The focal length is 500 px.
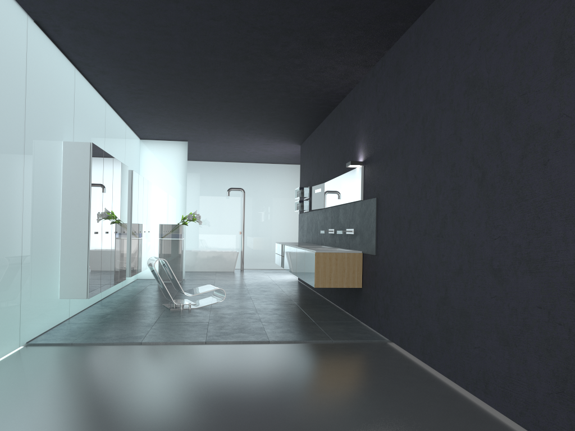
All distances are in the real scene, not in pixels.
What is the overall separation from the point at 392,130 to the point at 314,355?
2.99 metres

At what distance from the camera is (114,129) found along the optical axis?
10303 mm

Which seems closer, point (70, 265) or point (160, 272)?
point (70, 265)

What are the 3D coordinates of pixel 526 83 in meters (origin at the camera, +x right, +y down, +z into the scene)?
(1.71, -1.02, 3.56)

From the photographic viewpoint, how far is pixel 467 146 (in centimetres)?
440

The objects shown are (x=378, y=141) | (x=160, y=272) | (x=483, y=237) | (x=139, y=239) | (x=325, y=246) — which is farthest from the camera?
(x=160, y=272)

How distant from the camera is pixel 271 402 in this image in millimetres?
4015

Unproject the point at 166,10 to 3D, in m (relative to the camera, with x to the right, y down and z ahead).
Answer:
(-1.34, -2.39, 5.51)

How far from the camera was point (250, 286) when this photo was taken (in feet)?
40.0

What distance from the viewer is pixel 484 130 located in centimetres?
412

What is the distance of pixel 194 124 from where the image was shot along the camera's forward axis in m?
11.4

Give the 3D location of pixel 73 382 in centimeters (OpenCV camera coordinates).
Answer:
(-191, 139, 444)

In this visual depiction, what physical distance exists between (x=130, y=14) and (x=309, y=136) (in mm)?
7311

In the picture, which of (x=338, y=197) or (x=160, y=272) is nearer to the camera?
(x=338, y=197)

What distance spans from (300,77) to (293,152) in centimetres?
748

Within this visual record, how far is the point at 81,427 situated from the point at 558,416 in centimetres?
316

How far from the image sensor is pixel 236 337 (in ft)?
20.8

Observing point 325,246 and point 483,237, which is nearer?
point 483,237

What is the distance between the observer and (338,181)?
30.0ft

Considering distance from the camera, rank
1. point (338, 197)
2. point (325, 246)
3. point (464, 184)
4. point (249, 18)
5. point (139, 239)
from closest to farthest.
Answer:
point (464, 184), point (249, 18), point (338, 197), point (325, 246), point (139, 239)

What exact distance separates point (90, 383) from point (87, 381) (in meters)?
0.06

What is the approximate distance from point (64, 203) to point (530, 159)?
5968 millimetres

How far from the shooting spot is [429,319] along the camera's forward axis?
16.9 feet
